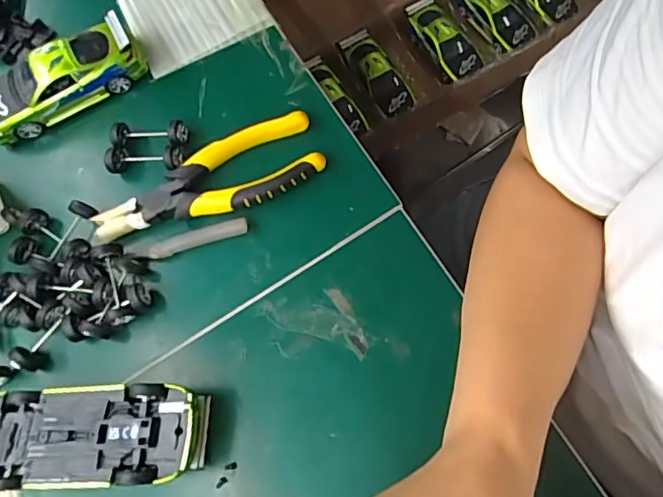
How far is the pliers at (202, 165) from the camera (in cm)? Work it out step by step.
Edges: (93, 242), (292, 169)
Real span parallel to the image plane ≈ 15.3 cm
Span in the image = √((292 - 93)² + (242 - 169)²) = 212 px
Focal length ≈ 540 px
Depth = focal length · real span / span in the image = 540 · 15.3 / 212 = 39.0 cm
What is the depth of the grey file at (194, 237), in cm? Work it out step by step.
Edges: (131, 256), (249, 223)
Real span parallel to the image plane ≈ 8.7 cm
Span in the image = √((249 - 131)² + (256 - 223)²) = 123 px
Depth = focal length · real span / span in the image = 540 · 8.7 / 123 = 38.2 cm
